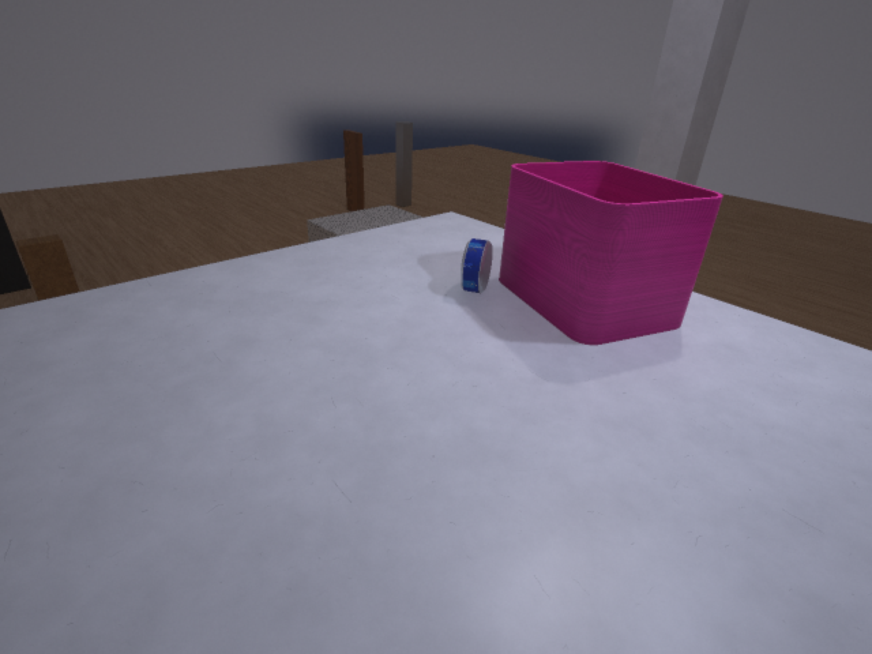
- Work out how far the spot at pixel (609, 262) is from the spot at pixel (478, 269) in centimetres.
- 20.4 cm
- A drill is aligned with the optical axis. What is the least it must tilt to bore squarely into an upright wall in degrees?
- 29°
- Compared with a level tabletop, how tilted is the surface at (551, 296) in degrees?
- 90°
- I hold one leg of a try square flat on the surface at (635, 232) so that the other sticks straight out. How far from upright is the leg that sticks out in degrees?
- 90°
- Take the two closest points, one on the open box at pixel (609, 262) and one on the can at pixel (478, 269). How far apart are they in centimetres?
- 1.8 cm
